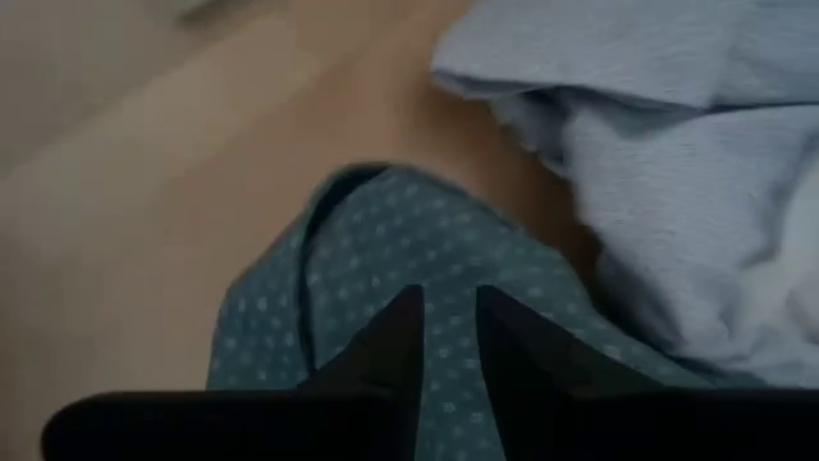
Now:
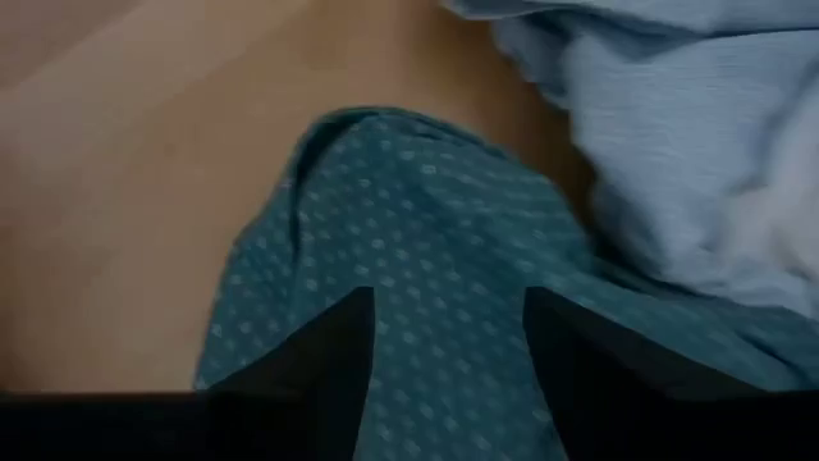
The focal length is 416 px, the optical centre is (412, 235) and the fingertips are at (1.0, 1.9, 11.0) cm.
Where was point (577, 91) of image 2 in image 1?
[578, 167]
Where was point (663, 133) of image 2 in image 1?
[670, 208]
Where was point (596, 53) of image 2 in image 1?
[596, 130]
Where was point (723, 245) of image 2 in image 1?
[740, 317]
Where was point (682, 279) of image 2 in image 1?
[699, 354]
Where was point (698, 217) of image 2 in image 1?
[711, 292]
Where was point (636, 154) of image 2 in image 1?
[644, 229]
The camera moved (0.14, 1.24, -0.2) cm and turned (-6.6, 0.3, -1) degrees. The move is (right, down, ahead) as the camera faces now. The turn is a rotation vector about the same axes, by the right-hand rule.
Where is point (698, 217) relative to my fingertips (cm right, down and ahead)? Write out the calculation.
In image 1: (711, 292)
Lens distortion: small
Corrected for the turn = (711, 292) rotated by (6.6, -0.3, 1) degrees = (704, 249)
Shift in y = 249 − 217 = 32 px
Pixels from centre = 249 − 235 = 14 px
Depth = (focal length × move down − pixels from centre × move ahead) ÷ shift = (416 × 1.24 − 14 × (-0.2)) ÷ 32 = (515.84 − (-2.8)) ÷ 32 = 518.64 ÷ 32 = 16.2 cm
Right of the camera ≈ 11.3 cm
Down from the camera ≈ -0.7 cm
Offset = (right, down, depth) − fingertips = (11.3, -0.7, 16.2) − (1.0, 1.9, 11.0) = (10.3, -2.6, 5.2) cm
Would closing now pinch that exact spot? no
